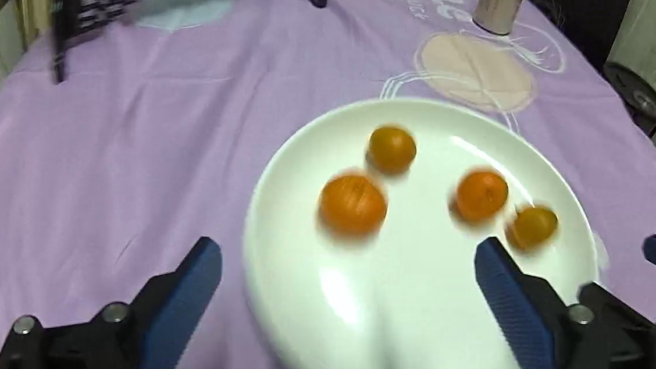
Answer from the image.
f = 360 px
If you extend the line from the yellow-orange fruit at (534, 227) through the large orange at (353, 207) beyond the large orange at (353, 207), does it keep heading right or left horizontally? left
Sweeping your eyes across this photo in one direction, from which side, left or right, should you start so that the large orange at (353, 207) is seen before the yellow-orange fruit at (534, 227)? left
